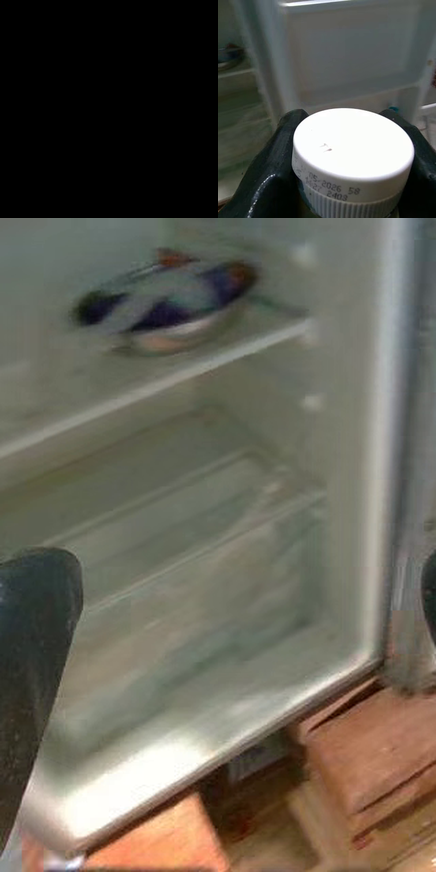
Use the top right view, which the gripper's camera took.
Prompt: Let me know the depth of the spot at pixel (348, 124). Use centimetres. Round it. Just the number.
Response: 7

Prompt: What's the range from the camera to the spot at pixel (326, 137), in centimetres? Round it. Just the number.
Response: 6

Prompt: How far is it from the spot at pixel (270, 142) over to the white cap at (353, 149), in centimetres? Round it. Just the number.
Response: 3

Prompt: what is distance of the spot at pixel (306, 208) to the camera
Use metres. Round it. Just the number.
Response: 0.06

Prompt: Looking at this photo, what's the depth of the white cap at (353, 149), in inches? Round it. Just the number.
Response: 2

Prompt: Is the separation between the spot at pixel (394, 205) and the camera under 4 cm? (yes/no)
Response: No.

